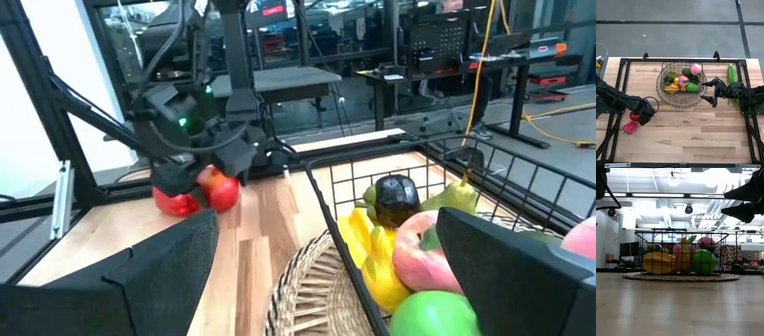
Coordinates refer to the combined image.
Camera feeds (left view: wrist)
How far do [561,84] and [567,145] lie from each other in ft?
5.16

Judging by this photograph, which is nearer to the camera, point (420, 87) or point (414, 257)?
point (414, 257)

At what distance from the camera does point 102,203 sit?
0.62 metres

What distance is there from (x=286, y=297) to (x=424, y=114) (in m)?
3.37

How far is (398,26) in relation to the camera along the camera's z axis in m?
3.33

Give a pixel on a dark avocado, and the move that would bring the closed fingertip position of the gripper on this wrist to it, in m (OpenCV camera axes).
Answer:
[396, 198], offset (0.092, 0.015, 0.222)

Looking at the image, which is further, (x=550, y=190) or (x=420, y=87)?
(x=420, y=87)

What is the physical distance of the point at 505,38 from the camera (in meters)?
2.34

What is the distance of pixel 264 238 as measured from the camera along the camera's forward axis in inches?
17.83

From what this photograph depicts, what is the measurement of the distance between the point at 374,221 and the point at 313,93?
71.6 cm

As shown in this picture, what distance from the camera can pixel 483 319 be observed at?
8.4 centimetres

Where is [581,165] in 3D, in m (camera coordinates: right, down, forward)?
(1.979, -0.013, 2.130)

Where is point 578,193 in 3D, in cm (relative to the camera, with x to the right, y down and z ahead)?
(167.2, 15.9, 181.8)

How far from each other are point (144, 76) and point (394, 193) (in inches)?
12.63

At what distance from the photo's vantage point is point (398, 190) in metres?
0.33

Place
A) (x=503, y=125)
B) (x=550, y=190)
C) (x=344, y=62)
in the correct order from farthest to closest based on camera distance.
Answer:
(x=344, y=62), (x=503, y=125), (x=550, y=190)

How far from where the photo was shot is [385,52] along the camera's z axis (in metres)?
3.48

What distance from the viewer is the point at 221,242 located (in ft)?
1.50
